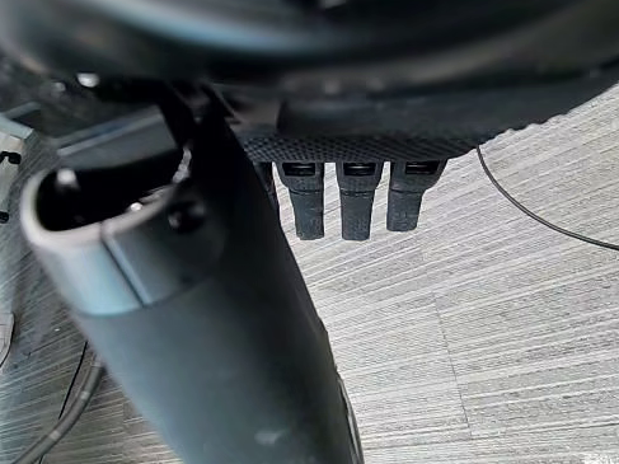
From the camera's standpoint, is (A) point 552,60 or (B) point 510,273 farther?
(B) point 510,273

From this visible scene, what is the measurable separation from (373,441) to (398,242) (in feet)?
1.226

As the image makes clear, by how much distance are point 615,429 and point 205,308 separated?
25.60 inches

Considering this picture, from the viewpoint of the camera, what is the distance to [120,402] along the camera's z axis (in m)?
1.144

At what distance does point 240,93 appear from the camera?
0.052 metres

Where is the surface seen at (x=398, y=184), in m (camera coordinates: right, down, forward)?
(0.031, -0.016, 0.135)

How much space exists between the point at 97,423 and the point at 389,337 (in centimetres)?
102.8

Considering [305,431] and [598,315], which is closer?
[305,431]

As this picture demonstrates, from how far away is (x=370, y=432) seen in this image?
0.671m

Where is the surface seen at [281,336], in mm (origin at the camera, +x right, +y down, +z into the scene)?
(-4, 15, 56)

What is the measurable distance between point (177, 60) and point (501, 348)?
657 millimetres

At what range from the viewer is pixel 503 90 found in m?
0.052

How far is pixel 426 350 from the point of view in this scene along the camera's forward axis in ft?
2.139

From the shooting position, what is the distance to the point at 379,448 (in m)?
0.654

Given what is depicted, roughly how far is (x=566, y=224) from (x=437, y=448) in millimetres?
414

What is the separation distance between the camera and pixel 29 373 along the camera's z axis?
148.9cm

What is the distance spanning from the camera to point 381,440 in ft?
2.148

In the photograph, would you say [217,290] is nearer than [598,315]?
Yes

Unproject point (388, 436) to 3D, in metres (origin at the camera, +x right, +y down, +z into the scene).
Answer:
(0.139, 0.365, 0.650)

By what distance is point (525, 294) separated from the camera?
0.584 m

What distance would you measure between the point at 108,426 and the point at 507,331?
1.162 metres
